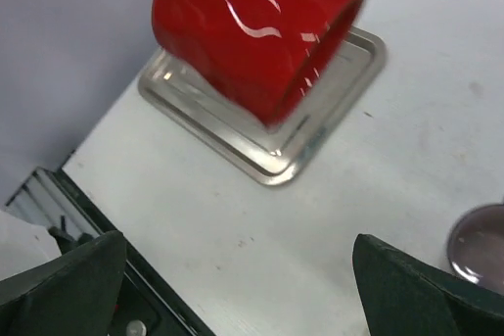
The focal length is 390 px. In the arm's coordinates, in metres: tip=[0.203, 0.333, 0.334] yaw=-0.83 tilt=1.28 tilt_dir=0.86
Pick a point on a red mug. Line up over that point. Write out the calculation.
Red mug: at (260, 25)
Where the gripper would land: (352, 312)
Offset right in the picture ≈ 0.012 m, ignoring height (the point only appears left of the landing spot because of the viewpoint)
Offset up in the picture ≈ 0.102 m
Picture right, in the arm's axes = (cos(yaw), sin(yaw)) = (cos(-0.83), sin(-0.83)) = (0.675, -0.738)
Picture up, in the arm's axes = (-sin(yaw), cos(yaw)) = (0.738, 0.675)
Move = offset right · picture right + offset up · picture up = 0.012 · (0.675, -0.738) + 0.102 · (0.738, 0.675) = (0.083, 0.060) m
Target = tip + move = (0.203, 0.333) + (0.083, 0.060) = (0.286, 0.393) m
Length of the move = √(0.083² + 0.060²) = 0.102 m
Lined up to begin with (within 0.02 m)? 0.102 ≥ 0.02, so no
